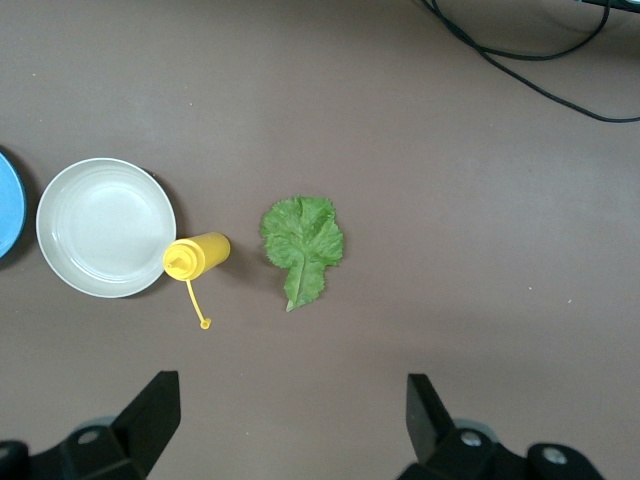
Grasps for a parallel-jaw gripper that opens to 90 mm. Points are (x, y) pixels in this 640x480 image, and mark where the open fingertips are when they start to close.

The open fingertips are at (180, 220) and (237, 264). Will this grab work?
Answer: No

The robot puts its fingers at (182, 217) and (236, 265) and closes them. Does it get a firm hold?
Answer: No

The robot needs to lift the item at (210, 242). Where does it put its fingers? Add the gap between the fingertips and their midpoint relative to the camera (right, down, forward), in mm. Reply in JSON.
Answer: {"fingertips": [[162, 253], [214, 273]], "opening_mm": 65, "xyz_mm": [-157, 26, 454]}

